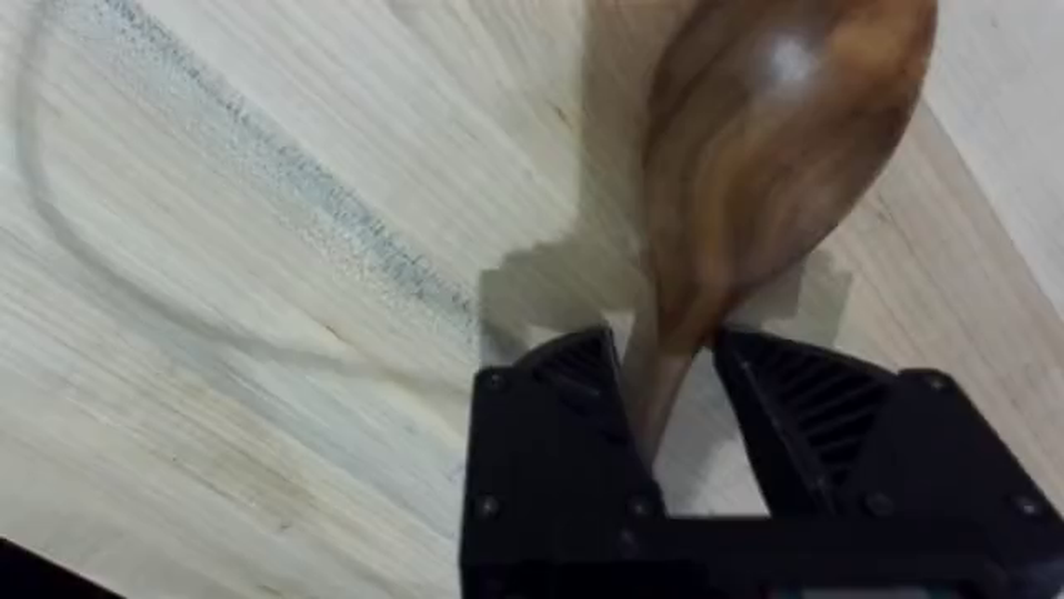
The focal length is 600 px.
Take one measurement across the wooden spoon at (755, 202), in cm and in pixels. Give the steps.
Physical size ≈ 5.8 cm
Edge pixels: (650, 126), (814, 245)
Size in the image = sqrt((814 - 650)^2 + (245 - 126)^2) = 203 px
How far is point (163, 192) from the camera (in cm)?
18.2
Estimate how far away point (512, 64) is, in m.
0.166
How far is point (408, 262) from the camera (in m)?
0.194
